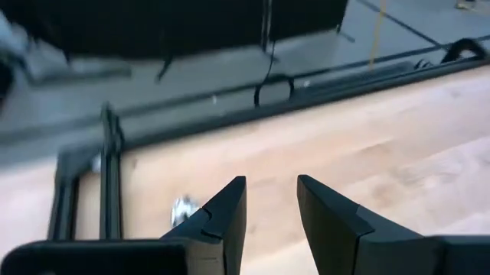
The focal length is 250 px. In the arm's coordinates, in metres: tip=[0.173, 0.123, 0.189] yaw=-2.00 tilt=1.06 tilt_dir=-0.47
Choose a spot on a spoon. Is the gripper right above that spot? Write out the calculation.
Spoon: at (184, 206)
Where the gripper would land: below the image
Offset right in the image ≈ -0.080 m
Offset up in the image ≈ 0.089 m
Image right, in the arm's axes = (cos(yaw), sin(yaw)) = (cos(-2.00), sin(-2.00)) = (-0.416, -0.909)
Image up, in the arm's axes = (-sin(yaw), cos(yaw)) = (0.909, -0.416)
Move = offset right × image right + offset up × image up = -0.080 × (-0.416, -0.909) + 0.089 × (0.909, -0.416) = (0.114, 0.036) m
New position = tip + move = (0.173, 0.123) + (0.114, 0.036) = (0.287, 0.159) m
Length of the move = √(0.114² + 0.036²) = 0.120 m
Lined up (within 0.02 m)? 0.120 ≥ 0.02, so no
